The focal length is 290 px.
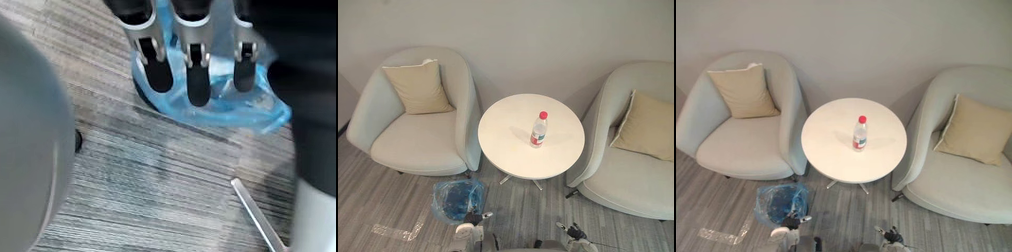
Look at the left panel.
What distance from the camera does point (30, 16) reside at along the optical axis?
22.18 inches

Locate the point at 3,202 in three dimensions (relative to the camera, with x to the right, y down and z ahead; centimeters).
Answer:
(-6.6, 3.2, 13.3)

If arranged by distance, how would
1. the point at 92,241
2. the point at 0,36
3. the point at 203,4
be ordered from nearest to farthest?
the point at 203,4 → the point at 0,36 → the point at 92,241

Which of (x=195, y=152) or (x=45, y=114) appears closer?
(x=45, y=114)

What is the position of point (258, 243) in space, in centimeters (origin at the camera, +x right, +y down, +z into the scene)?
(22.4, 29.3, 66.7)

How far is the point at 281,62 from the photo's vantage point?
0.058 meters

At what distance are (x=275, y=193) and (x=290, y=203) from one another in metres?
0.059

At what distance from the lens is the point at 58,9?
0.577m

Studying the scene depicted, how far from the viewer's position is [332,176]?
0.186ft

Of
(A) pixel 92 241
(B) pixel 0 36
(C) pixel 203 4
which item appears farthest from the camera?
(A) pixel 92 241

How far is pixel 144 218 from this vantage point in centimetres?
59.5

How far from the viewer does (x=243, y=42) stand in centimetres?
14.1

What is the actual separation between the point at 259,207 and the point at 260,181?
0.219 ft

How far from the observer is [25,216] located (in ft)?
0.496

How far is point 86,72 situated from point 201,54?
46.6 centimetres

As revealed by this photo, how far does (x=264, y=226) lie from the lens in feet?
2.054

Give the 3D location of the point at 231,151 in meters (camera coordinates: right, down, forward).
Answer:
(0.151, 0.058, 0.664)

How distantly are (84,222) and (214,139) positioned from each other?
0.313 m

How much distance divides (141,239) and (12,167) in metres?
0.503

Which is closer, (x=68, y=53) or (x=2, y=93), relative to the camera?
(x=2, y=93)

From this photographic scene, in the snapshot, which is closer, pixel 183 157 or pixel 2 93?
pixel 2 93

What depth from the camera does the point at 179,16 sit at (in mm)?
127

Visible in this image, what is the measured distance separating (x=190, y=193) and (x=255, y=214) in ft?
0.541
